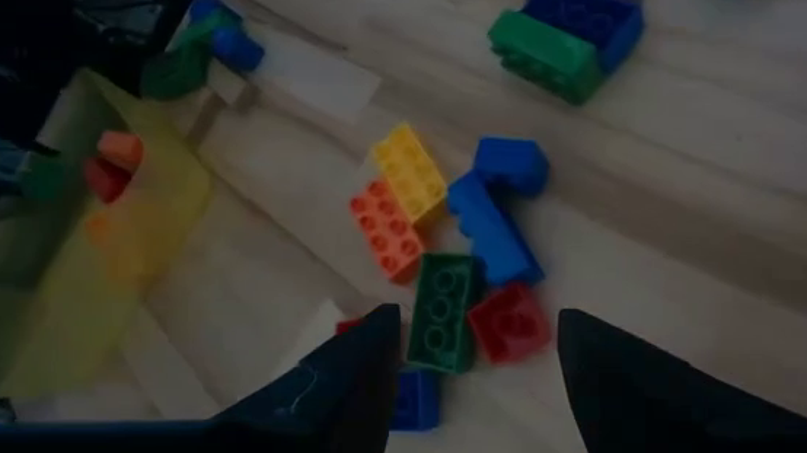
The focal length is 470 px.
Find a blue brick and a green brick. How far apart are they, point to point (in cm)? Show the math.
Blue brick: at (485, 223), depth ≈ 24.7 cm
Green brick: at (546, 56), depth ≈ 25.3 cm
Offset in the image plane ≈ 9.6 cm
Depth offset = 25.3 - 24.7 = 0.6 cm
Distance = sqrt(offset in the image plane^2 + depth offset^2) = sqrt(9.6^2 + 0.6^2) = 9.6 cm
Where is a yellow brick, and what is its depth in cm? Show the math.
Position in the image: (401, 158)
Opposite edges: (392, 188), (433, 163)
Span in pixels = sqrt((433 - 392)^2 + (188 - 163)^2) = 48 px
Physical span ≈ 3.0 cm
Depth = focal length * physical span / span in pixels = 470 * 3.0 / 48 = 29.4 cm
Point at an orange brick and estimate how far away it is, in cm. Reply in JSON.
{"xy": [382, 219], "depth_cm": 29.5}
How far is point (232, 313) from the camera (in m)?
0.367
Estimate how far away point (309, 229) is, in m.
0.349
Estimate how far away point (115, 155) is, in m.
0.444
